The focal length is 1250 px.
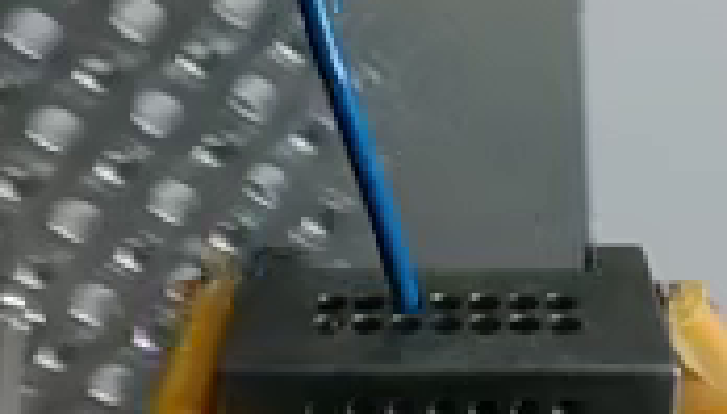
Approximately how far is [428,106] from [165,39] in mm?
57

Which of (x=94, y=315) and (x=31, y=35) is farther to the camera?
(x=94, y=315)

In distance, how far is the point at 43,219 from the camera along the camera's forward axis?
10.28 inches

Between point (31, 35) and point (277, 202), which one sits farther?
point (277, 202)

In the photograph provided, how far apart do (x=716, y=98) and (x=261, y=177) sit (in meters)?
0.543

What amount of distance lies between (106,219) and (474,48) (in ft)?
0.278

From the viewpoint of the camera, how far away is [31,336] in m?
0.271

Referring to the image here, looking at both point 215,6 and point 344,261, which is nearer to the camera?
point 215,6

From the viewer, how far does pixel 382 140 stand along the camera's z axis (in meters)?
0.269

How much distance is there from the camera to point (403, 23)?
10.19 inches

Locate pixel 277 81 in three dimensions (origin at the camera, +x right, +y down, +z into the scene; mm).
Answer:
(-18, -26, 259)

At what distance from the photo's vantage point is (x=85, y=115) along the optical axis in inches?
9.99

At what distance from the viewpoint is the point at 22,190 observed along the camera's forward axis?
0.259m

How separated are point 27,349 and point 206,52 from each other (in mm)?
75

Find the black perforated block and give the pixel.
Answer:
[444, 365]

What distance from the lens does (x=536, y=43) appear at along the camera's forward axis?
267 mm

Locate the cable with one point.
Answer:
(315, 31)

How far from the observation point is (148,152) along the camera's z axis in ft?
0.852

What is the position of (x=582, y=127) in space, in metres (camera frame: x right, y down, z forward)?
(0.049, -0.018, 0.279)
